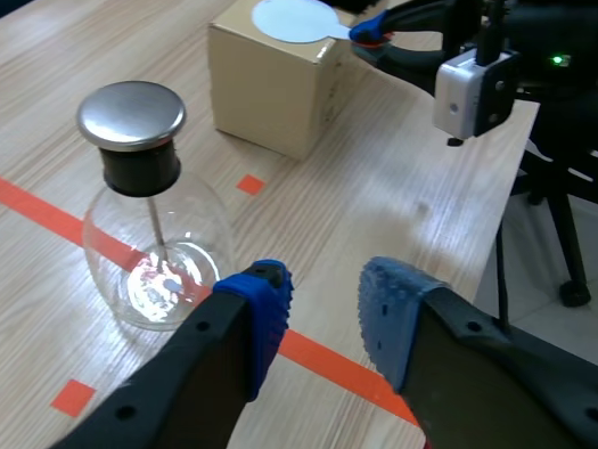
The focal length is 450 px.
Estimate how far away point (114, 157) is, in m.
0.211
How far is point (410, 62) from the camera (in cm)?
33.2
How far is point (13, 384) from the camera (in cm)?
28.6
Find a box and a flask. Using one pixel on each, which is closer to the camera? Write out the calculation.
Box: pixel (264, 81), depth ≈ 36.5 cm
Flask: pixel (155, 269), depth ≈ 26.1 cm
Compare the depths: 26.1 < 36.5
Closer to the camera: flask
